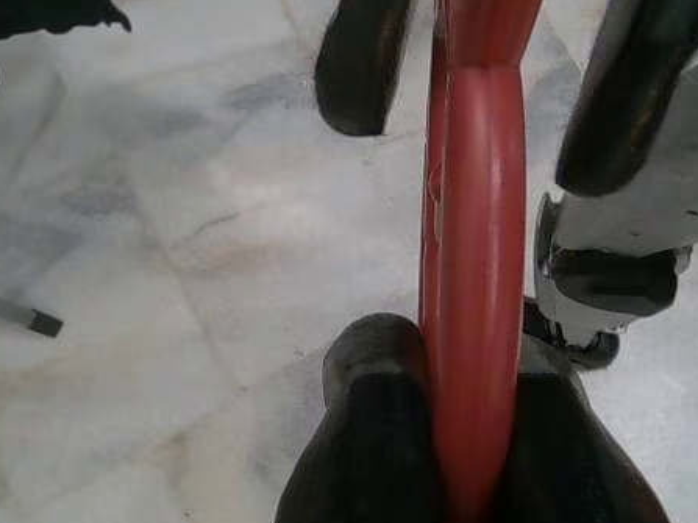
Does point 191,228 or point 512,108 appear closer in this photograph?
point 512,108

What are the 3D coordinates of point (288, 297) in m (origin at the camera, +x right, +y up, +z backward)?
(-0.076, -0.047, -0.812)

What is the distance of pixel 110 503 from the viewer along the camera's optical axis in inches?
29.93

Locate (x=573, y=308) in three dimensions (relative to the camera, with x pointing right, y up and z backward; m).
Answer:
(0.159, -0.033, -0.434)

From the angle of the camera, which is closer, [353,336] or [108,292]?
[353,336]

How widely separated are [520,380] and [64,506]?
0.831 meters

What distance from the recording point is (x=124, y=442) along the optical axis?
77.7 cm

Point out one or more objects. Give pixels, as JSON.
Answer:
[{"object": "red wire", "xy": [472, 220]}]

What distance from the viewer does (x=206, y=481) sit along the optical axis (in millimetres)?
759

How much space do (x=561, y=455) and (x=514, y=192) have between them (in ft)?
0.087

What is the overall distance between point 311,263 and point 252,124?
214 mm

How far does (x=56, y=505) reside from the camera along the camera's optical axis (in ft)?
2.509

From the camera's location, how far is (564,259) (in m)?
0.392

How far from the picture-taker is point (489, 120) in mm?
64

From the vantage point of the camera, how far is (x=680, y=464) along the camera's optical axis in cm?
75.1

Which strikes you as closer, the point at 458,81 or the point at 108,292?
the point at 458,81

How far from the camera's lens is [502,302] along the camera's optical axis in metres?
0.063

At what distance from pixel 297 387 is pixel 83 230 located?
0.358m
